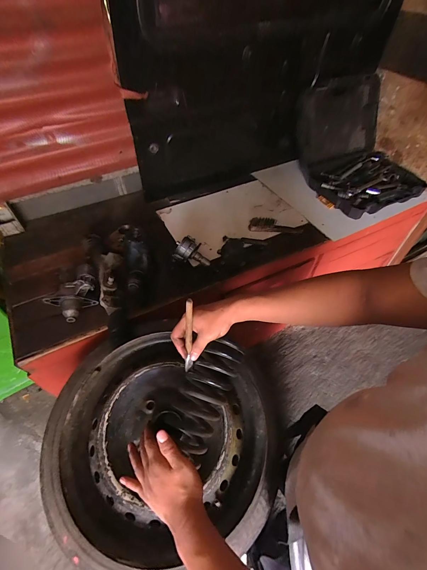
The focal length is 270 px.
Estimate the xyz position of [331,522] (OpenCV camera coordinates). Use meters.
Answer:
(0.120, 0.240, 0.269)

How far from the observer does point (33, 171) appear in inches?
35.51

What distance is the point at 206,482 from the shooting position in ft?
1.519

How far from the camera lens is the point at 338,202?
3.625 ft

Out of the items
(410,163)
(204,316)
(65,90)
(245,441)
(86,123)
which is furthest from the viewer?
(410,163)

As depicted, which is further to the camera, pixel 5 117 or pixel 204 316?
pixel 5 117

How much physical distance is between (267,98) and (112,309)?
3.526 feet

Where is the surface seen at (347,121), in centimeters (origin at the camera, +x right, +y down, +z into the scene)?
(59.5, -72.7, 118.0)

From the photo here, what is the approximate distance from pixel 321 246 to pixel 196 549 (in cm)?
96.0

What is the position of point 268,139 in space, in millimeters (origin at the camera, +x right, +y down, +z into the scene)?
(244, -637, 1168)

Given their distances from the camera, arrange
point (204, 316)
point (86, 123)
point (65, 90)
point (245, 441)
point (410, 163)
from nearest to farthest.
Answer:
point (204, 316) < point (245, 441) < point (65, 90) < point (86, 123) < point (410, 163)

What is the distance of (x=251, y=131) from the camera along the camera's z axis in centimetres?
108.8

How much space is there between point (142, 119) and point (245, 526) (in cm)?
124.0

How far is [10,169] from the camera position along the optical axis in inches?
34.06

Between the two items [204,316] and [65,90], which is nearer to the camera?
[204,316]

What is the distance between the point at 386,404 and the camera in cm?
26.2

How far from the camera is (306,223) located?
41.90 inches

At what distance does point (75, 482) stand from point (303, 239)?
0.966 metres

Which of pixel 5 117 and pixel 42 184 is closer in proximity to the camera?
pixel 5 117

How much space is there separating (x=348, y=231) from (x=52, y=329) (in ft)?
3.585

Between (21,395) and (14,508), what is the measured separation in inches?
17.85

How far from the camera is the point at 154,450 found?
1.339 feet

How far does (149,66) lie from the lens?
821mm
